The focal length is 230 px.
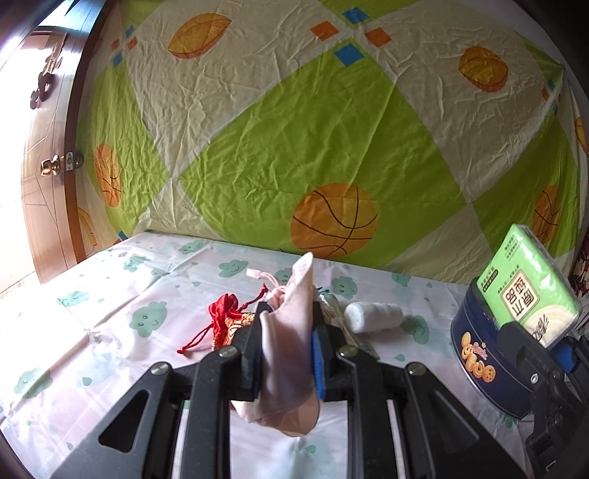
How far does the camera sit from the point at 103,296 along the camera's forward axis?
0.783 ft

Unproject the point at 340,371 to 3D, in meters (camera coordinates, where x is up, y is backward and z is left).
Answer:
(-0.044, -0.074, -0.019)

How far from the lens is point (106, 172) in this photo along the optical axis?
40.8cm

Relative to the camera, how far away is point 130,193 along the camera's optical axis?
0.419 m

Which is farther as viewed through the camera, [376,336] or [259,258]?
[259,258]

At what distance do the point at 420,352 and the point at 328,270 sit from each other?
215mm

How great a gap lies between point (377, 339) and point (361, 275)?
0.160 metres

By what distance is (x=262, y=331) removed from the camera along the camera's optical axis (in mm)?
90

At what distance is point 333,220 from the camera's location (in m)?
0.367

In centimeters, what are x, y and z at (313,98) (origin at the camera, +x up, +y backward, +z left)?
(23.8, -29.0, -3.9)

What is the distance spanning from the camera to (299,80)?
0.920 feet

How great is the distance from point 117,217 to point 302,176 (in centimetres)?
49.7

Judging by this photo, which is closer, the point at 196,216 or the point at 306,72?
the point at 306,72

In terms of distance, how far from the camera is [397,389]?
6.3 cm

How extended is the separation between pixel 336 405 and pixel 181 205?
1.396 feet

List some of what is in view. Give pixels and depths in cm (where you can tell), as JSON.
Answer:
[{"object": "cloud-print tablecloth", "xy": [110, 294], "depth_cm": 24.6}, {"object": "round blue cookie tin", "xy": [479, 353]}, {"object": "pale pink cloth pouch", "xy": [291, 331], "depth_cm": 9.4}, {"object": "red drawstring pouch", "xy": [225, 317], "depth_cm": 21.0}, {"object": "white rolled towel", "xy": [372, 317], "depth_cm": 23.0}]

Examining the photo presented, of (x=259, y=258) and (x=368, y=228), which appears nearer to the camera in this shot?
(x=368, y=228)

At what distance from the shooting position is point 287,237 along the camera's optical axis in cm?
40.3
